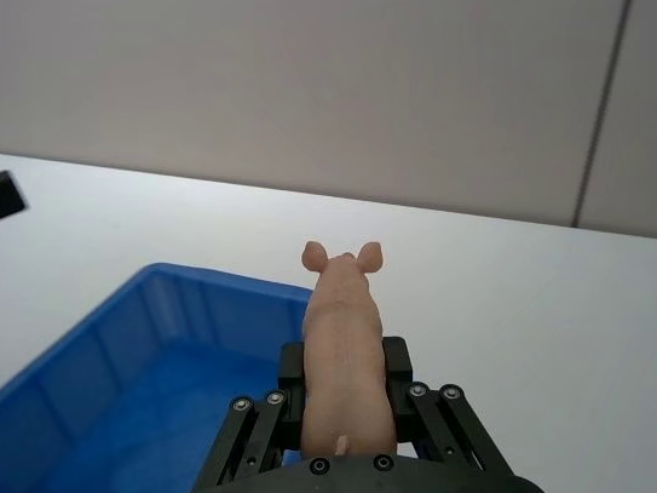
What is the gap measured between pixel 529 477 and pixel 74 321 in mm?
385

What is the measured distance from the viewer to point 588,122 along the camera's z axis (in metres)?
0.446

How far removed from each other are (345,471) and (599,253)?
0.437 meters

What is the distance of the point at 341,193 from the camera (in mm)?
600

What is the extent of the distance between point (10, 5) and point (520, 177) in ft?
2.321

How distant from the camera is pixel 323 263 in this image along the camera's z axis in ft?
0.615

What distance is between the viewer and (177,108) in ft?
2.057

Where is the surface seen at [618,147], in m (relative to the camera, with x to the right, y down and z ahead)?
(0.277, -0.095, 0.447)

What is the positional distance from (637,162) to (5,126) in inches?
36.13

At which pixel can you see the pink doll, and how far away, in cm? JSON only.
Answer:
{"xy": [343, 319], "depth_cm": 16.2}

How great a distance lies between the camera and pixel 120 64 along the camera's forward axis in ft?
2.049

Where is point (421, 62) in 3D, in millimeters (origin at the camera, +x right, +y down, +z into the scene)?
(95, -187, 478)

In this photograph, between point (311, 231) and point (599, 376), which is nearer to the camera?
point (599, 376)

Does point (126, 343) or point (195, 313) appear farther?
point (195, 313)

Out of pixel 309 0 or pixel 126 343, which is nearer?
pixel 126 343

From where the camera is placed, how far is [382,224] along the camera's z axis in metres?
0.531

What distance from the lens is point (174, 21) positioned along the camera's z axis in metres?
0.559

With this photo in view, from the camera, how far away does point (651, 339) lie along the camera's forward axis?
36.4cm
